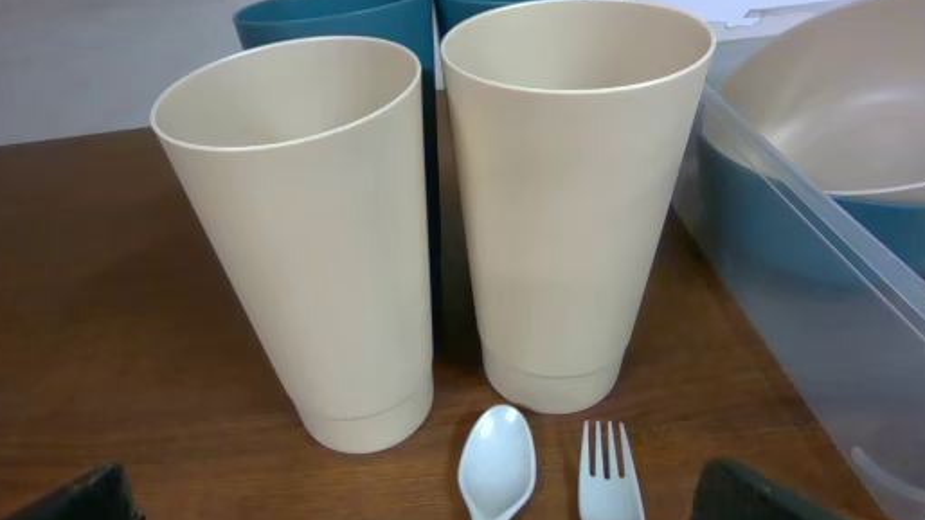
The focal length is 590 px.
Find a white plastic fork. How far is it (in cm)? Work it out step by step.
Pixel: (609, 484)
Endpoints: (582, 515), (643, 515)
Span in pixels = 643 - 582 = 61 px
Real span ~ 2.4 cm
Distance = focal length * real span / span in pixels = 590 * 2.4 / 61 = 23.2 cm
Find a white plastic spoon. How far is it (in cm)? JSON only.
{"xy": [497, 463], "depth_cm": 25.7}
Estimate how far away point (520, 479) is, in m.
0.251
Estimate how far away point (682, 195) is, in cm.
36.8
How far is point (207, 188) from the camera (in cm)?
17.6
